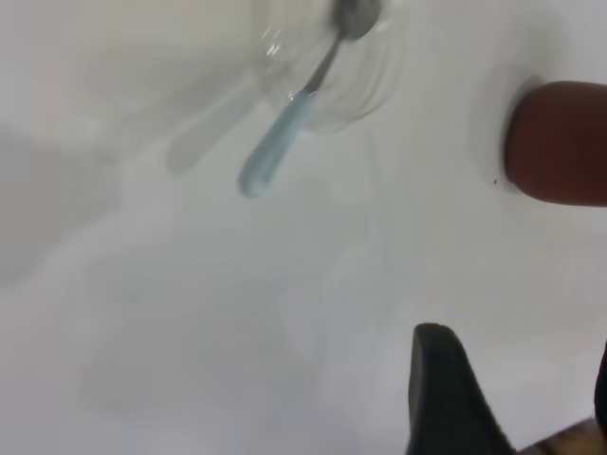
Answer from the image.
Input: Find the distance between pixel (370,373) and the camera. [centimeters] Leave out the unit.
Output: 38.7
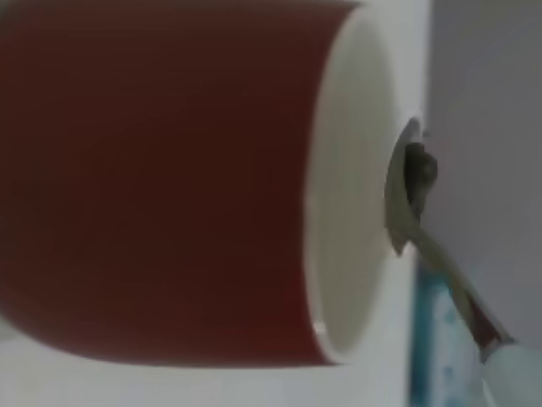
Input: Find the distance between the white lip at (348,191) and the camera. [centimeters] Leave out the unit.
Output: 27.4
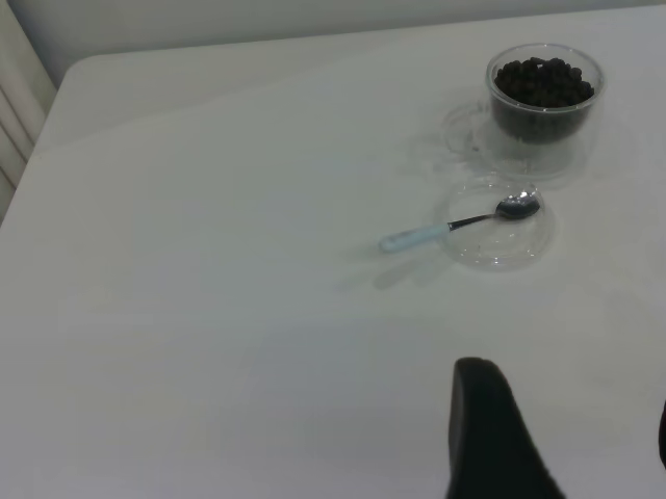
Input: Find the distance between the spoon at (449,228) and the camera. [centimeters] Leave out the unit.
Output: 49.1
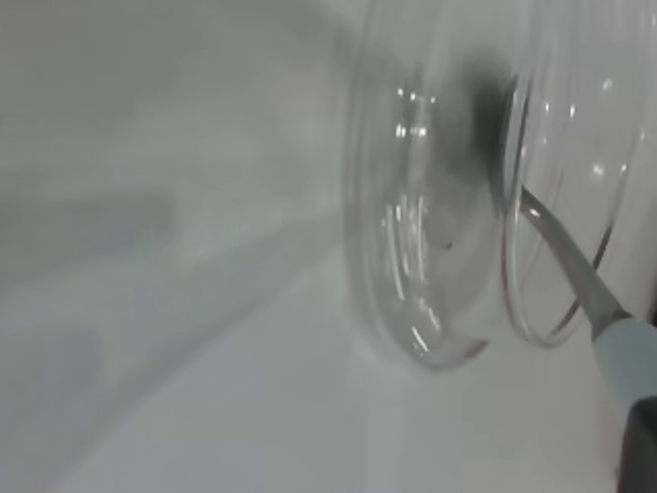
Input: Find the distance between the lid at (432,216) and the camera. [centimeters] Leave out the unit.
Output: 21.9
